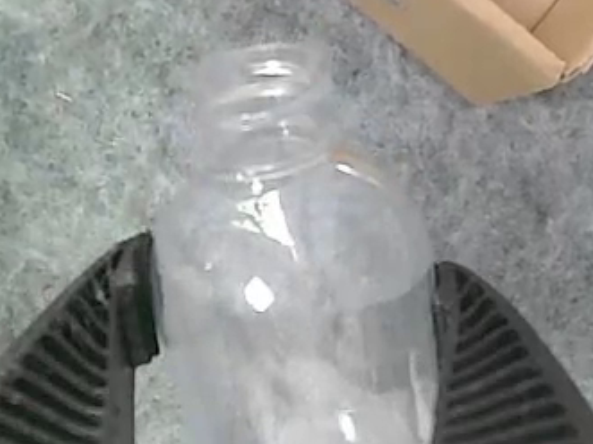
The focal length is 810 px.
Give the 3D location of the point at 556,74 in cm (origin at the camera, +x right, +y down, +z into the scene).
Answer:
(5.4, -3.1, 16.6)

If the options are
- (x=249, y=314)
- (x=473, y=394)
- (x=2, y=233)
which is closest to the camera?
(x=473, y=394)

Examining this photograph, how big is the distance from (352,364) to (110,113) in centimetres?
10.7

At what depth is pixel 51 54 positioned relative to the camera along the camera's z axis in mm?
207

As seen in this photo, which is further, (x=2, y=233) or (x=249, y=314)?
(x=2, y=233)

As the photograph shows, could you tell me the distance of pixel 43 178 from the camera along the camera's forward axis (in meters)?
0.207

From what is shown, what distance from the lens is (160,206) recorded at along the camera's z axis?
8.28 inches

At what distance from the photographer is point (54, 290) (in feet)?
0.681

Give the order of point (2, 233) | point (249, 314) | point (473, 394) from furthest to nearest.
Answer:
point (2, 233)
point (249, 314)
point (473, 394)

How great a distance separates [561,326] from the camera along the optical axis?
8.79 inches

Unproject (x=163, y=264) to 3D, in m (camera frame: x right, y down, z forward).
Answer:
(-0.022, 0.007, 0.136)

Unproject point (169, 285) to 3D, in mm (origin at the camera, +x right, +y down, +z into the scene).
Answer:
(-21, 10, 134)

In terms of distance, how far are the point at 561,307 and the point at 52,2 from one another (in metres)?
0.159

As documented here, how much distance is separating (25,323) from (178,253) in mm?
88

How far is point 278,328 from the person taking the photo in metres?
0.133

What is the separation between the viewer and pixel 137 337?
0.405 ft

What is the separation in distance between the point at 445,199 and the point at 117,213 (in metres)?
0.087

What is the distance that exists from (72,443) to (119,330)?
0.076 feet

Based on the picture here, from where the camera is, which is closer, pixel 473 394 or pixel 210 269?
pixel 473 394

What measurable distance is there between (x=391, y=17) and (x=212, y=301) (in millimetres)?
98

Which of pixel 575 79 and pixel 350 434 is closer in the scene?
pixel 350 434

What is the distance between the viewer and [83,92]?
0.682ft

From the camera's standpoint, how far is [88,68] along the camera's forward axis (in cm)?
20.8
